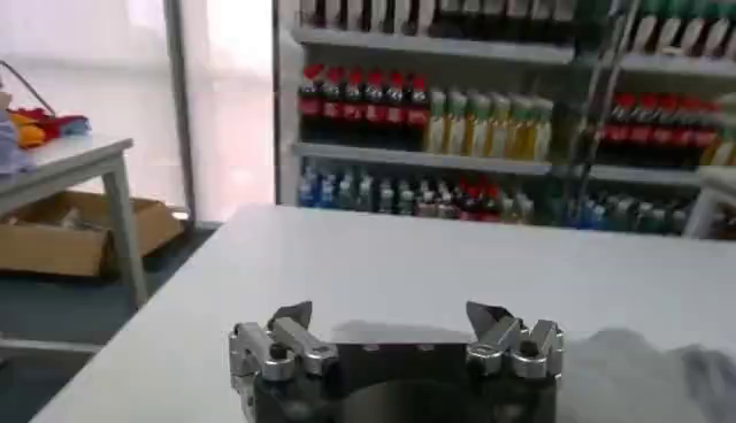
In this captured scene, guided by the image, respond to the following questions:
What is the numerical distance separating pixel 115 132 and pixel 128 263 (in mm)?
1239

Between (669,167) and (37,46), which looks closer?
(669,167)

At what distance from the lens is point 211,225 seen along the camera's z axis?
6.860ft

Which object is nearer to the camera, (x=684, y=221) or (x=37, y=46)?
(x=684, y=221)

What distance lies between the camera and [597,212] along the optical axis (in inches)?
53.28

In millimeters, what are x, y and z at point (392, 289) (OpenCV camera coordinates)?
(24, 75, 395)

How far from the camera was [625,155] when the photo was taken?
51.81 inches

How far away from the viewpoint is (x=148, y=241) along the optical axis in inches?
68.74

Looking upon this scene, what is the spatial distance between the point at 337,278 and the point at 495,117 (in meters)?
1.058

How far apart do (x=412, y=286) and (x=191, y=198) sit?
1897 millimetres

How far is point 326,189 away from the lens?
4.452 ft

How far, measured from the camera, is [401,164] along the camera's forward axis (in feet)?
5.016

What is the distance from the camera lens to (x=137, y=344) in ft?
0.960

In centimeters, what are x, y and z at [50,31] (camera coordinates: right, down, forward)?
(-148.4, -85.9, 175.6)

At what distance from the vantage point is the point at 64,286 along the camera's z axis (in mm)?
1625

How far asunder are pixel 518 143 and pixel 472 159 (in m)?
0.171

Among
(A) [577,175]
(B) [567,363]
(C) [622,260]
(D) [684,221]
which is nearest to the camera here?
(B) [567,363]
